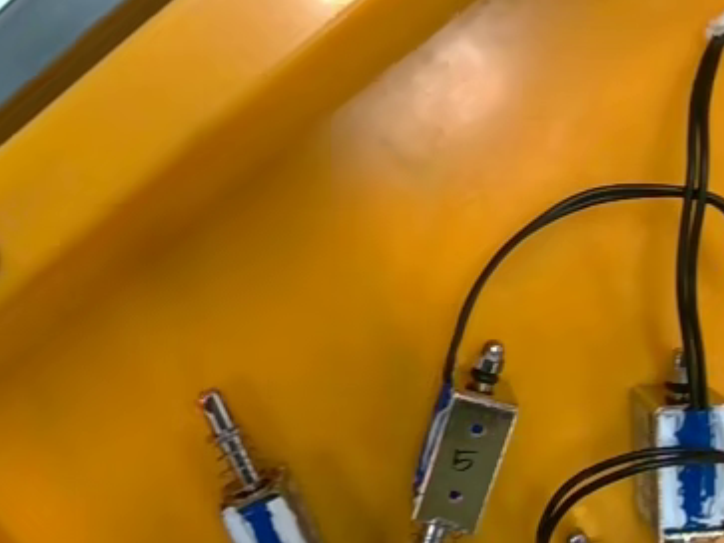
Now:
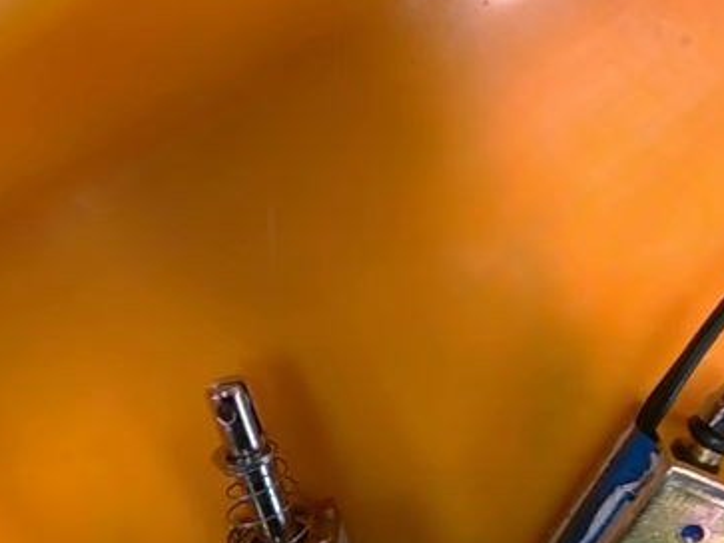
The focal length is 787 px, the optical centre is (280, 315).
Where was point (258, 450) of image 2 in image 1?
[231, 428]
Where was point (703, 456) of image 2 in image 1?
[481, 387]
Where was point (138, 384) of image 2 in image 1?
[156, 404]
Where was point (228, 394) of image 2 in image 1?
[209, 396]
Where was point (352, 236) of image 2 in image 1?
[269, 295]
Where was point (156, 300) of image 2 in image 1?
[161, 350]
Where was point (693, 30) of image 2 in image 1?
[428, 160]
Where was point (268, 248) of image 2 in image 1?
[222, 309]
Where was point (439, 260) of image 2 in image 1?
[320, 302]
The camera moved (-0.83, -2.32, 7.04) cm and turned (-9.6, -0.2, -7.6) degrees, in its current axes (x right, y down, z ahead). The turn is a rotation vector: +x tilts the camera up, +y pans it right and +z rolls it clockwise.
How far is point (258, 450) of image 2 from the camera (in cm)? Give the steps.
Match in image 1: (231, 428)
Lens distortion: small
Corrected for the turn = (231, 428) rotated by (9.6, 0.2, 7.6) degrees = (229, 289)
Shift in y = 289 - 450 = -161 px
Pixels from centre = 289 - 315 = -26 px
Depth = (focal length × move down - pixels from centre × move ahead) / shift = (787 × (-2.32) - (-26) × 7.04) / (-161) = (-1825.84 - (-183.04)) / (-161) = -1642.8 / (-161) = 10.2 cm
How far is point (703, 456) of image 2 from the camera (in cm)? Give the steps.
Match in image 1: (481, 387)
Lens distortion: small
Corrected for the turn = (481, 387) rotated by (9.6, 0.2, 7.6) degrees = (481, 281)
Shift in x = 481 - 703 = -222 px
Pixels from centre = 481 - 280 = 201 px
Depth = (focal length × move right - pixels from centre × move ahead) / shift = (787 × (-0.83) - 201 × 7.04) / (-222) = (-653.21 - 1415.04) / (-222) = -2068.25 / (-222) = 9.3 cm
